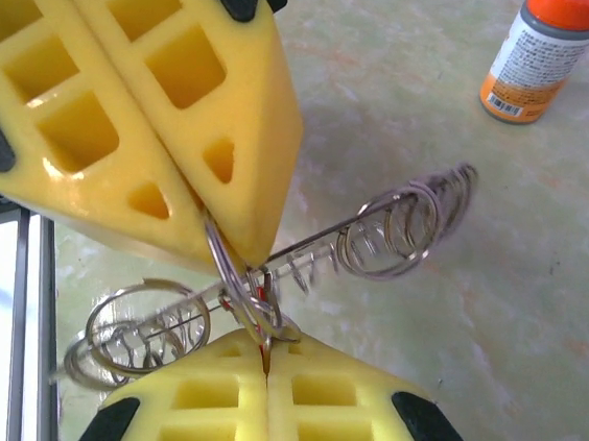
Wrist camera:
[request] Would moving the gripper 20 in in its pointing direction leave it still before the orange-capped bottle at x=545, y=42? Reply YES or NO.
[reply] NO
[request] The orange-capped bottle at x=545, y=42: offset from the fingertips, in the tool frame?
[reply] 193 mm right, 50 mm up and 220 mm forward
